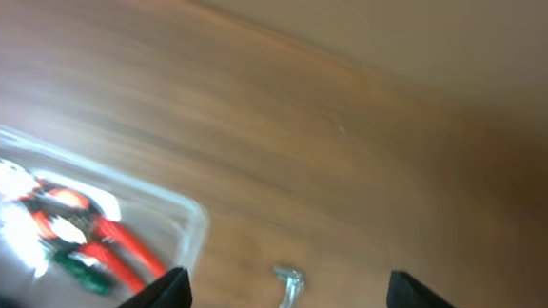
can u tell if the container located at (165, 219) is left or right of gripper
Answer: left
What's the approach-axis offset to the container from the fingertips? Roughly is fine.
Answer: 240 mm
